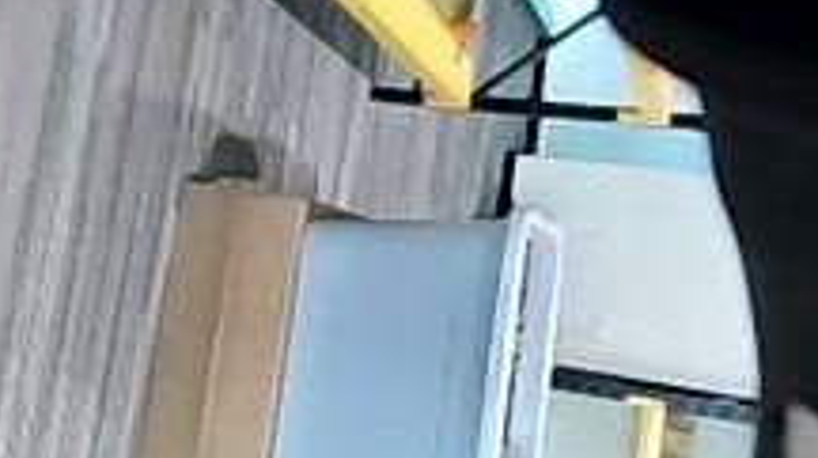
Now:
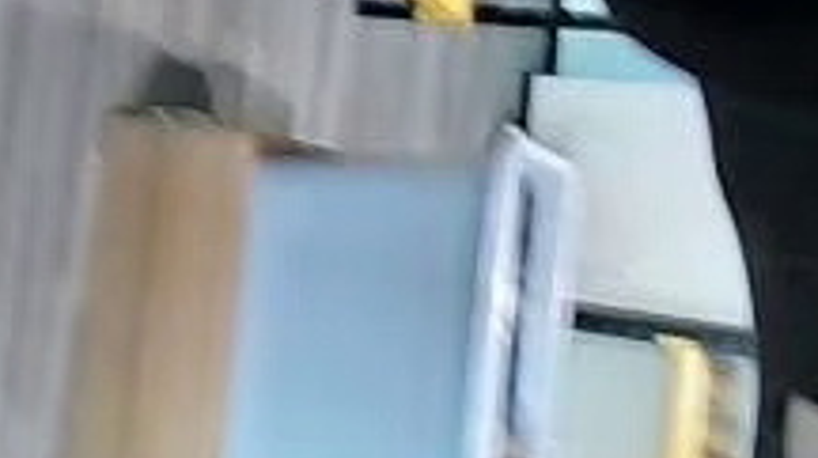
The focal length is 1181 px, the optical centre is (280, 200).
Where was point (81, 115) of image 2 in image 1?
[167, 180]
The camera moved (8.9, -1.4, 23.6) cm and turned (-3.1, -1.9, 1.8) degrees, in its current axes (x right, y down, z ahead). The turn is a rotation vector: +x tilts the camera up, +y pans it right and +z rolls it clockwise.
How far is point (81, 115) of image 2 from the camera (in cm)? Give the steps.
In image 1: (167, 180)
Lens distortion: small
Without the rotation = (167, 180) rotated by (3.1, 1.9, -1.8) degrees = (205, 119)
Disparity in x = 205 - 81 = 124 px
Pixels from centre = 205 - 280 = -75 px
Depth = (focal length * move right - pixels from centre * move ahead) / disparity = (1181 * 8.9 - (-75) * 23.6) / 124 = (10510.9 - (-1770)) / 124 = 12280.9 / 124 = 99.0 cm
